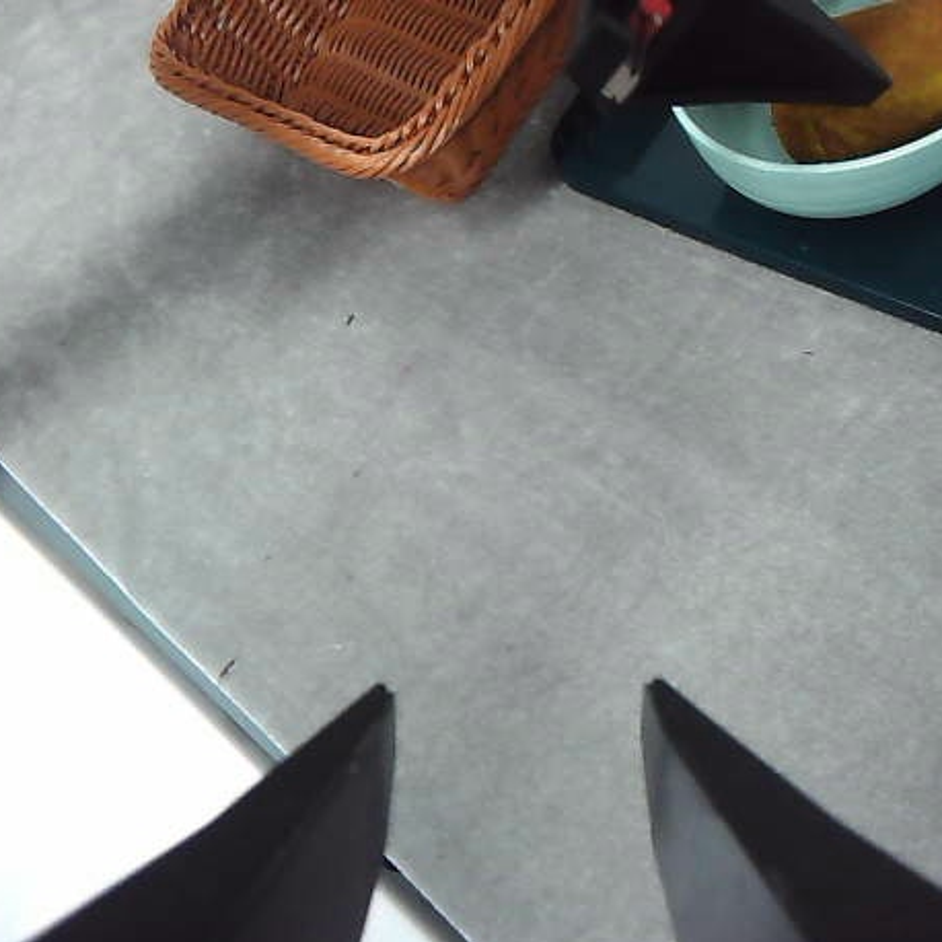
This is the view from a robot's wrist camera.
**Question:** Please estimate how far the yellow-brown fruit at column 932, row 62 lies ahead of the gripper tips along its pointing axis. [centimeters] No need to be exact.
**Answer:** 22 centimeters

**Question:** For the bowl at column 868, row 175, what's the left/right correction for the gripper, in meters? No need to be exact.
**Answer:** right 0.11 meters

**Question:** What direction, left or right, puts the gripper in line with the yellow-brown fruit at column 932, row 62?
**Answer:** right

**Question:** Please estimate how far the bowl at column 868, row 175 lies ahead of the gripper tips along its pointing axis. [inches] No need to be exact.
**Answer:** 8 inches

